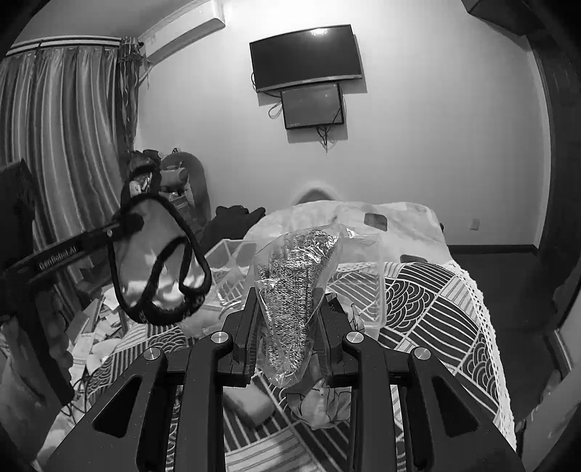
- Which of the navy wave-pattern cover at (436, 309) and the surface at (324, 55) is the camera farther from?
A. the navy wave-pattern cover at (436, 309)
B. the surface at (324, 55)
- B
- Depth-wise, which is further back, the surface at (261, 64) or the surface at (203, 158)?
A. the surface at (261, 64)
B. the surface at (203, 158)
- B
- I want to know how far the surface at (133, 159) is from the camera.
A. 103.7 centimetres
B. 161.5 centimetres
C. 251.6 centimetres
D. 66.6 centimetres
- B
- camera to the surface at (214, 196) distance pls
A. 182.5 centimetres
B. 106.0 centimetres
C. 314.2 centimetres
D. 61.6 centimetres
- A
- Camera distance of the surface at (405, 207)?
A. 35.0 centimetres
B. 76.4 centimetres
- B
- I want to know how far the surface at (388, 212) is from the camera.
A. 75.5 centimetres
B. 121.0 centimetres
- A
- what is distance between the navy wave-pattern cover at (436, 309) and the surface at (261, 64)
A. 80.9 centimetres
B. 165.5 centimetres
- B
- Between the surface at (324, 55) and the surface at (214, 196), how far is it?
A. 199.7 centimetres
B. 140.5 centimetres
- B
